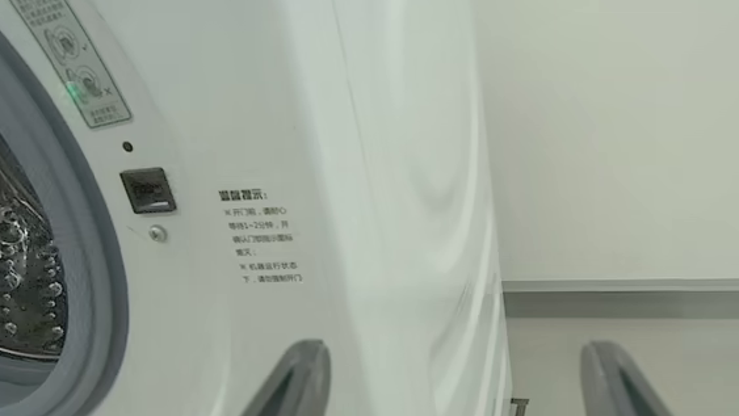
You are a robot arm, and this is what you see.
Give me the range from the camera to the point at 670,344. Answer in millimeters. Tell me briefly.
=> About 795 mm.
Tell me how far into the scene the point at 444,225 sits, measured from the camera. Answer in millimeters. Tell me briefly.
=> 436 mm.
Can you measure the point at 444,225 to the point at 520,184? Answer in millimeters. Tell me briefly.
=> Approximately 412 mm.
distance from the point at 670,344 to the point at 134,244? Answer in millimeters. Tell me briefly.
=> Best guess: 714 mm.
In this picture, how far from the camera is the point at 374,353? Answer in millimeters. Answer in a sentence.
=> It's about 283 mm away.
